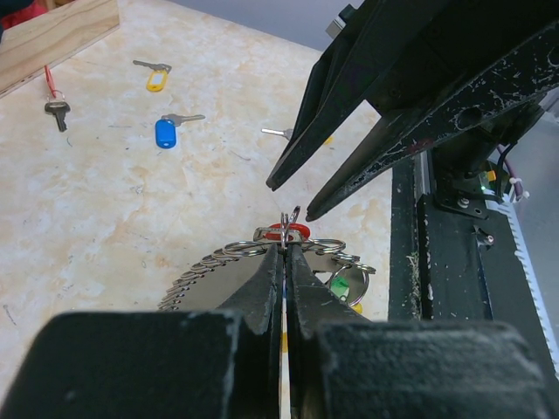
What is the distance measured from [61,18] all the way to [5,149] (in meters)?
0.202

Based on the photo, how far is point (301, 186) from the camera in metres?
0.394

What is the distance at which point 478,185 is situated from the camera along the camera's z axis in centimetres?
45.4

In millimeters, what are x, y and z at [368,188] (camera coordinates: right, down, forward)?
(103, -27, 418)

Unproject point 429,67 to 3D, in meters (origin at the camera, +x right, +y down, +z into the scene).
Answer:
(0.064, -0.062, 0.148)

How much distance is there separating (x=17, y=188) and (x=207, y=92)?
0.259 m

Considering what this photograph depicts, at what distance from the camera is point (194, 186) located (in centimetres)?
35.8

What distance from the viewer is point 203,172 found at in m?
0.373

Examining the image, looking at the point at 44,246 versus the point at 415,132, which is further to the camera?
the point at 44,246

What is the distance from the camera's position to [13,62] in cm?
37.8

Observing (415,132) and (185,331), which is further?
(415,132)

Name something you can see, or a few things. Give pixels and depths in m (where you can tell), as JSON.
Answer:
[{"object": "black base rail", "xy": [436, 262], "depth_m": 0.361}, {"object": "keyring", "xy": [238, 253]}]

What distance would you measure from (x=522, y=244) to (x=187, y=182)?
397mm

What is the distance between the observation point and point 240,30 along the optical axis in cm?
62.3

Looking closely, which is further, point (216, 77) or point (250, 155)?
point (216, 77)

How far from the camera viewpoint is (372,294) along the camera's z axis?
32.1 cm

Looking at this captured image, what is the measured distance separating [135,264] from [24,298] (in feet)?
0.261

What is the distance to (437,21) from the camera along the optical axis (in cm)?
13.2
